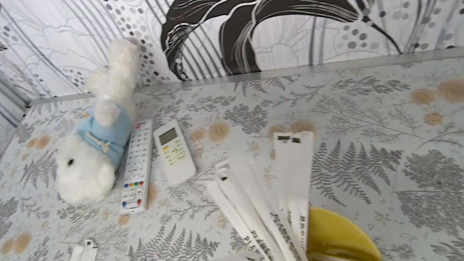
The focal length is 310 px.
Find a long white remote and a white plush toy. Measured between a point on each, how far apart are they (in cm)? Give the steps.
Long white remote: at (135, 183), depth ≈ 55.4 cm
White plush toy: at (93, 147), depth ≈ 55.0 cm
Offset in the image plane ≈ 9.7 cm
Depth offset = 55.4 - 55.0 = 0.4 cm
Distance = √(offset in the image plane² + depth offset²) = √(9.7² + 0.4²) = 9.7 cm
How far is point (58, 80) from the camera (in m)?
0.819
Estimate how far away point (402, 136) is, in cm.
43.6
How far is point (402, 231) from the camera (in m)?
0.375
